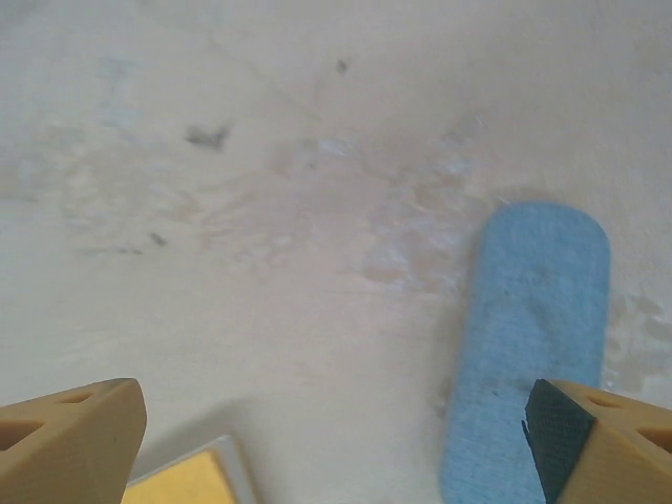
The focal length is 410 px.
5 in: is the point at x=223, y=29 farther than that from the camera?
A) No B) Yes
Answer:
B
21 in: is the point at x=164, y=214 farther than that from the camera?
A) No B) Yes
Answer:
A
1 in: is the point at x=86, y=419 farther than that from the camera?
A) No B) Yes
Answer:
B
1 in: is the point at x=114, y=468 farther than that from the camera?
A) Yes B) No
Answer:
A
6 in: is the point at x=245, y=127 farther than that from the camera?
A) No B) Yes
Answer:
B
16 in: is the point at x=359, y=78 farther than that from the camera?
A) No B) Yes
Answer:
A
